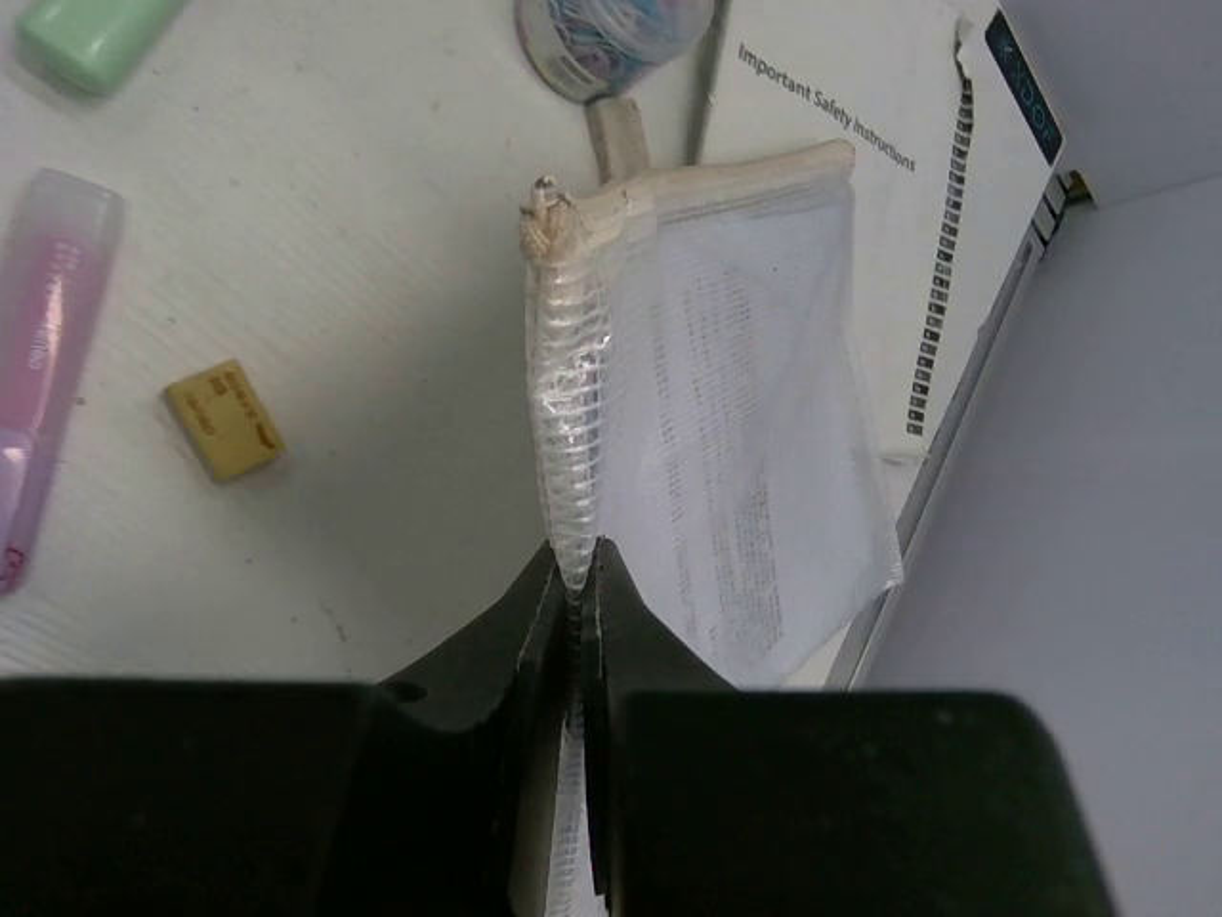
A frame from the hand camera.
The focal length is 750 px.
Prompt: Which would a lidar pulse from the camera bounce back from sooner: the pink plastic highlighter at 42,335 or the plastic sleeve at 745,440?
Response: The pink plastic highlighter

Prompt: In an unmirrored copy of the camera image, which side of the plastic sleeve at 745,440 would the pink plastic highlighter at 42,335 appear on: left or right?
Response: Left

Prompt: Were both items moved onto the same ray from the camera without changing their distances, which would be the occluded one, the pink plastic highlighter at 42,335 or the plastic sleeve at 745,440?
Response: The plastic sleeve

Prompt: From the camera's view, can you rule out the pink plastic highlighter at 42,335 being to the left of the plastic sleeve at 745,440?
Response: No

